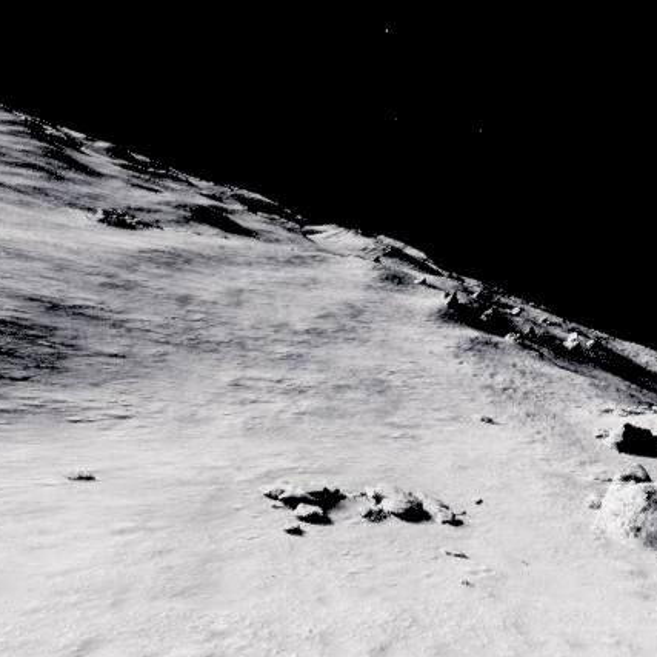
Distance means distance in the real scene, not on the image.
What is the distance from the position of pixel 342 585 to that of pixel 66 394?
19.9m

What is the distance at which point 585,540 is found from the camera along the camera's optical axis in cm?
1577

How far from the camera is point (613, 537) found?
16142 mm

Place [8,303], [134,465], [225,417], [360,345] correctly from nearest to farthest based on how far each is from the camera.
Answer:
[134,465] < [225,417] < [8,303] < [360,345]

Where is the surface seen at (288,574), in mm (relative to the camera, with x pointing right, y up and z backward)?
(-940, -5995, -11661)

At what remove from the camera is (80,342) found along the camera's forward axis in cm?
3404

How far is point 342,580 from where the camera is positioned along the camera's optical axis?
11551mm

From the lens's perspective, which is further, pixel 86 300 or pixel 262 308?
pixel 262 308

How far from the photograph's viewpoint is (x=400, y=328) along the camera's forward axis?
244 feet

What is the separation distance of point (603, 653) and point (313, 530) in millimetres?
8054

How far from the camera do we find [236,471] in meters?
19.6

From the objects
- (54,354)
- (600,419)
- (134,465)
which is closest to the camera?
(134,465)

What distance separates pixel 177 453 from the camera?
21122 millimetres

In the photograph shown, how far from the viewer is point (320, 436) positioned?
27.3 meters

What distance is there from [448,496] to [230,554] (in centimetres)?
1034

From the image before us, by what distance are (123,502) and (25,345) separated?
62.2ft

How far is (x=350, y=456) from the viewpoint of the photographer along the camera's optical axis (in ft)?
78.7

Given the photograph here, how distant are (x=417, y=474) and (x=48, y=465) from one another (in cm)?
1480

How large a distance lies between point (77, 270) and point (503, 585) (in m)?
55.0

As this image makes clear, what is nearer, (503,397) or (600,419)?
(600,419)

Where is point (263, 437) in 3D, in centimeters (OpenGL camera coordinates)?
(-327, -578, -2548)

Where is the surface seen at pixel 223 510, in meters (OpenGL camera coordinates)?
(-3.26, -5.81, -15.51)

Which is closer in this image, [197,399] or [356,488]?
[356,488]
